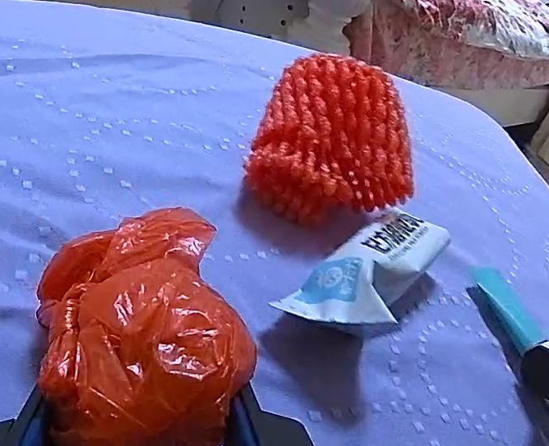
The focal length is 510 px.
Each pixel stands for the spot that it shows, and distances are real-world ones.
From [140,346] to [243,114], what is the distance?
0.645 ft

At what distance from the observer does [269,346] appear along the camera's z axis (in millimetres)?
163

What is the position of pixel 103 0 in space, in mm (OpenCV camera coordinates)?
(-372, -535, 1063)

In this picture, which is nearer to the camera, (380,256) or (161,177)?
(380,256)

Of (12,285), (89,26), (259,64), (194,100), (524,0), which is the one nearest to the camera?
(12,285)

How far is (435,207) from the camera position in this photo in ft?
0.89

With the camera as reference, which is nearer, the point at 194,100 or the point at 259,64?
the point at 194,100

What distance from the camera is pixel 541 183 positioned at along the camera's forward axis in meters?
0.37

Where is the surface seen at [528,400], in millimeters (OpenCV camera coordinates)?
(116, 72, 192)

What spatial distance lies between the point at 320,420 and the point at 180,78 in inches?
8.09

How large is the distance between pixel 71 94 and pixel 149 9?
2.607 ft

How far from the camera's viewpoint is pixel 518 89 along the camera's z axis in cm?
145.7

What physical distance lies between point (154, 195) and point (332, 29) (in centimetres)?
55.1

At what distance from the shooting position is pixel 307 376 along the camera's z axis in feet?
0.53

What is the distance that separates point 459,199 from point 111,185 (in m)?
0.20

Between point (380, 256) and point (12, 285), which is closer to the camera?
point (12, 285)

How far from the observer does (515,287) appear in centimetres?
24.8

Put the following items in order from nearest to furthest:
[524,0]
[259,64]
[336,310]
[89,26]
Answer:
1. [336,310]
2. [89,26]
3. [259,64]
4. [524,0]

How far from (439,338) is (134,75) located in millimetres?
204

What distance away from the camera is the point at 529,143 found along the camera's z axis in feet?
6.35

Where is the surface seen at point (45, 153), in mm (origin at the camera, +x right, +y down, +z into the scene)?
(-93, -30, 192)

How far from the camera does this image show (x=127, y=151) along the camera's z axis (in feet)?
0.69

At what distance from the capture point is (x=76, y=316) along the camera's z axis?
0.319 feet
